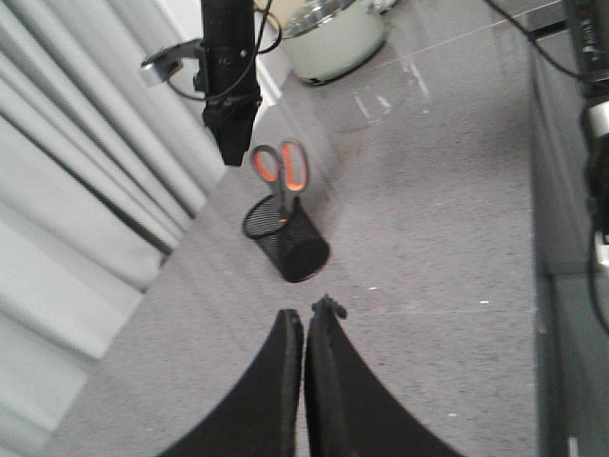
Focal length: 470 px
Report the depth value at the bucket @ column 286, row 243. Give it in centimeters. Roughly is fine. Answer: 60 cm
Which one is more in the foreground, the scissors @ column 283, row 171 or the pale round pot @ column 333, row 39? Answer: the scissors
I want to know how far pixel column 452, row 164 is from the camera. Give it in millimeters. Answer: 660 mm
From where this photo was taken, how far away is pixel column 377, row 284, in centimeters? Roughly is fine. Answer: 56 cm
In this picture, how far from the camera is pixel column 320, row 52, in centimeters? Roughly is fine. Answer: 107 cm
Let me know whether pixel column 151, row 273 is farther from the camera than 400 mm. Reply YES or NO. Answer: YES
